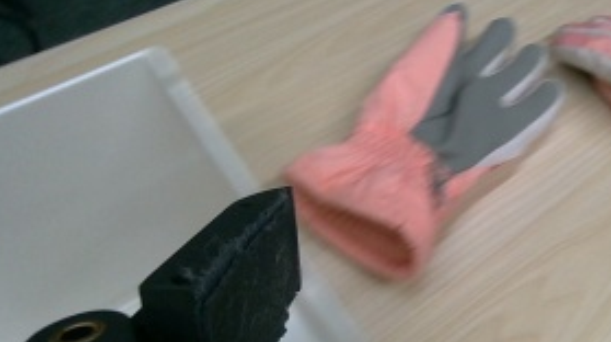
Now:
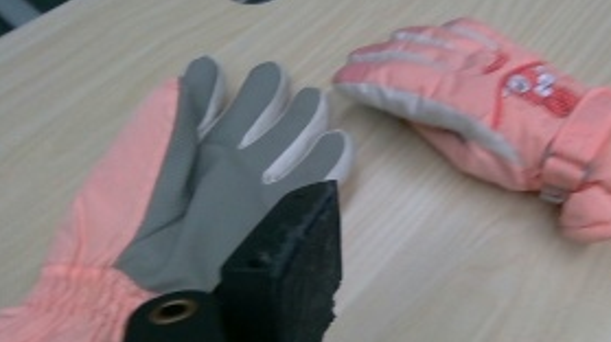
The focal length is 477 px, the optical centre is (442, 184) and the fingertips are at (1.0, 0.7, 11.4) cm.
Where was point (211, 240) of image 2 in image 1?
[473, 134]
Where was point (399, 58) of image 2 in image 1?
out of view
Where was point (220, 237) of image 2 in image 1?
[480, 134]
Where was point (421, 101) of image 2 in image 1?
out of view
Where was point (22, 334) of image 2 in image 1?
[356, 162]
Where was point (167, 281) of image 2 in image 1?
[448, 152]
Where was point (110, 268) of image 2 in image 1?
[407, 134]
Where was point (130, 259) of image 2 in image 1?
[420, 131]
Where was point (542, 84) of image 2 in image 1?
out of view
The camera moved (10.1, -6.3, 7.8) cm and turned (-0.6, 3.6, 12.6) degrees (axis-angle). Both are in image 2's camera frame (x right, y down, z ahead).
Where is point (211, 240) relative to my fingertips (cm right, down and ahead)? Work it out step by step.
Same point in image 1: (473, 134)
Lens distortion: small
With the camera's turn undone = (473, 134) rotated by (0.6, -3.6, -12.6) degrees = (431, 127)
Parallax in x = 431 − 211 = 220 px
Pixels from centre = 431 − 442 = -11 px
Depth = (focal length × move right − pixels from centre × move ahead) ÷ parallax = (477 × 10.1 − (-11) × 7.8) ÷ 220 = (4817.7 − (-85.8)) ÷ 220 = 4903.5 ÷ 220 = 22.3 cm
Right of the camera = (x − centre x) × depth ÷ focal length = (211 − 442) × 22.3 ÷ 477 = -10.8 cm
Down from the camera = (y − centre y) × depth ÷ focal length = (240 − 184) × 22.3 ÷ 477 = 2.6 cm
Offset = (right, down, depth) − fingertips = (-10.8, 2.6, 22.3) − (1.0, 0.7, 11.4) = (-11.8, 1.9, 10.9) cm
Between the fingers? no
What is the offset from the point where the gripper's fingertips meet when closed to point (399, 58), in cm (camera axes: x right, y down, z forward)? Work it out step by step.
Same point in image 1: out of view, so can't triangulate
Depth by eye ≈ 27.8 cm
Right of the camera = (x − centre x) × depth ÷ focal length = (399 − 442) × 27.8 ÷ 477 = -2.5 cm
Down from the camera = (y − centre y) × depth ÷ focal length = (58 − 184) × 27.8 ÷ 477 = -7.3 cm
Offset = (right, down, depth) − fingertips = (-2.5, -7.3, 27.8) − (1.0, 0.7, 11.4) = (-3.5, -8.0, 16.4) cm
Between the fingers? no
